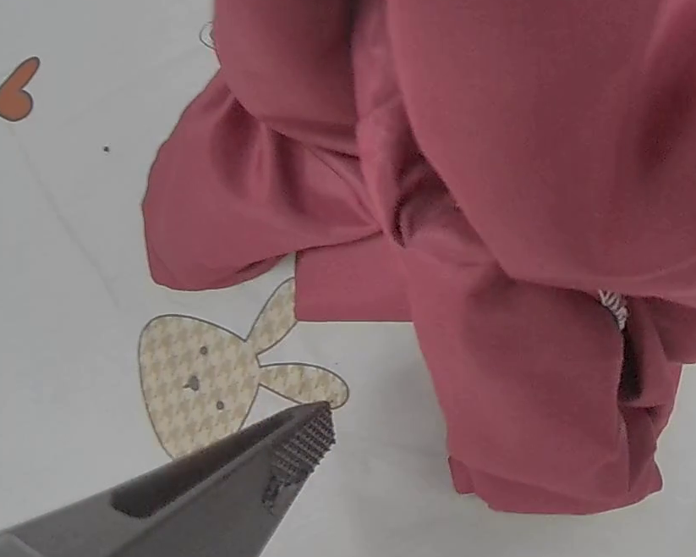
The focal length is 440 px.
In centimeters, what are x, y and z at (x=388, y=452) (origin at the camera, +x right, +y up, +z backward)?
(1.3, -6.8, -17.4)

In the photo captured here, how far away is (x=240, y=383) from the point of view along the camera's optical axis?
185 millimetres

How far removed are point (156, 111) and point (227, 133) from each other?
0.10 metres

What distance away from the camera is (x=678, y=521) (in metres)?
0.15

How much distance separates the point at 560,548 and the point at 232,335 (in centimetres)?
15.8

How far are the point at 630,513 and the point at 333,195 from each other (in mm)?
180

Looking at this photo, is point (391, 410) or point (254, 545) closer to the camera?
point (254, 545)

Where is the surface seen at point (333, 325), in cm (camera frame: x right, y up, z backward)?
(-0.6, -1.9, -19.0)

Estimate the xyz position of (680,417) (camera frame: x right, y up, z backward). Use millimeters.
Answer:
(148, -75, -166)

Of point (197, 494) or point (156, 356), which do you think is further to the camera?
point (156, 356)

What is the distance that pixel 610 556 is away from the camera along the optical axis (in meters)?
0.15

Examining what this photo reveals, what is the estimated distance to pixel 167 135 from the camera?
0.22 metres

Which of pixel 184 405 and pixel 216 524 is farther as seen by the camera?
pixel 184 405

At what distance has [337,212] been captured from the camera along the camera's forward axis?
0.483 feet

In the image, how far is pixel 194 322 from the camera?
0.633ft

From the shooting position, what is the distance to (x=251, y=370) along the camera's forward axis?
186 mm

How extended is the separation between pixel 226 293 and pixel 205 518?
13.2 centimetres

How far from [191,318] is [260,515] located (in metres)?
0.12

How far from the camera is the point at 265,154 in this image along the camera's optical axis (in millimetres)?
145

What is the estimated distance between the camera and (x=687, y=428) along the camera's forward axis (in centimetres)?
16.5

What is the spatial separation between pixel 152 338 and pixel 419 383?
0.11 metres
